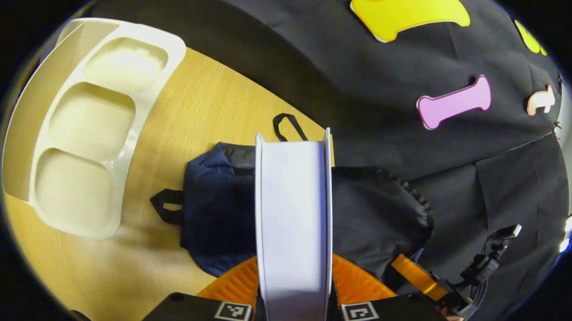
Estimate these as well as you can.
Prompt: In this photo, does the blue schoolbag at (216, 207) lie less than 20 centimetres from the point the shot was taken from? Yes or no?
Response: No

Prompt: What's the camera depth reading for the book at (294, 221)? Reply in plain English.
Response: 9.6 centimetres.

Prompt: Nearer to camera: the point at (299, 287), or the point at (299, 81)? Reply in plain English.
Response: The point at (299, 287), it seems.

